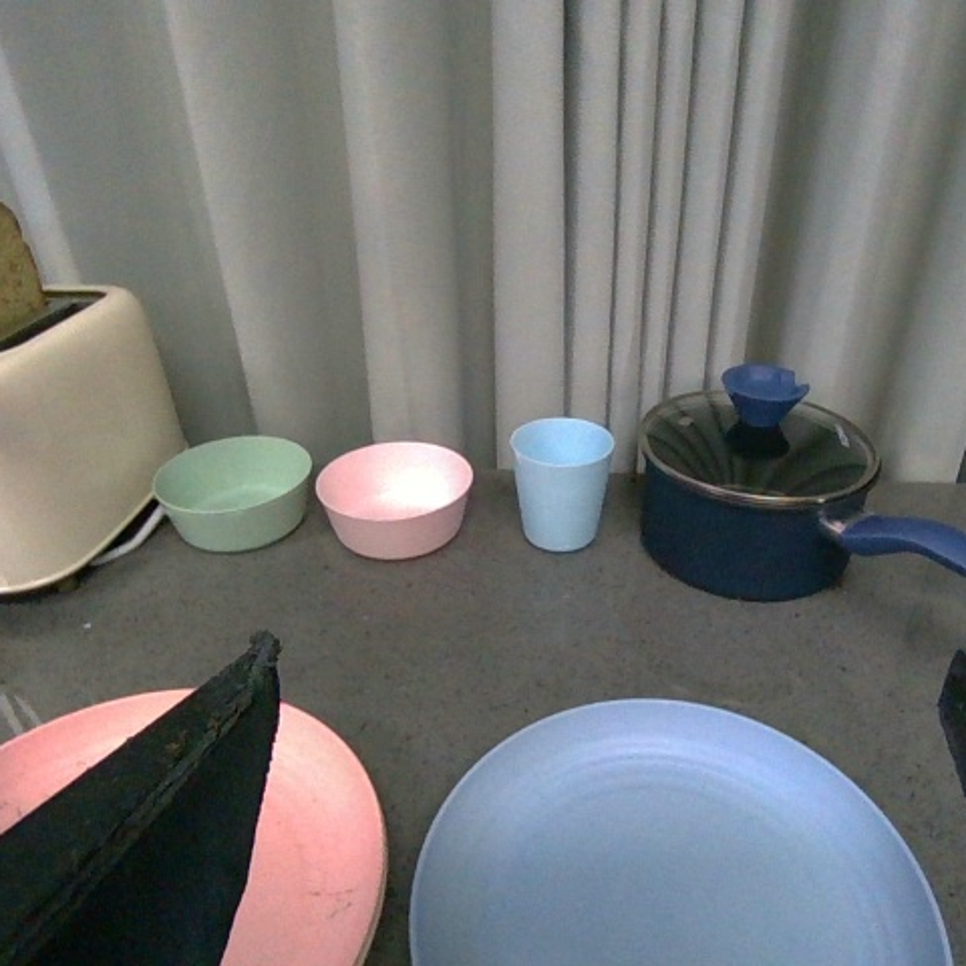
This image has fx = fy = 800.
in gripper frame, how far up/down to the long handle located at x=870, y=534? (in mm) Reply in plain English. The up/down offset of the long handle located at x=870, y=534 from the tool axis, in the end effector's frame, is 199 millimeters down.
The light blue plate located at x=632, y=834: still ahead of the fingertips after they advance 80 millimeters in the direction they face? Yes
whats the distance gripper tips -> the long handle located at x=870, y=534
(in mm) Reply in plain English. The long handle located at x=870, y=534 is located 439 millimeters from the end effector's fingertips.
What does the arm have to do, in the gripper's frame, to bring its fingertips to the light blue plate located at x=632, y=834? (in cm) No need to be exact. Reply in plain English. The TCP reaches the light blue plate located at x=632, y=834 after a tool-frame translation of 4 centimeters to the right, 27 centimeters down and 18 centimeters forward.
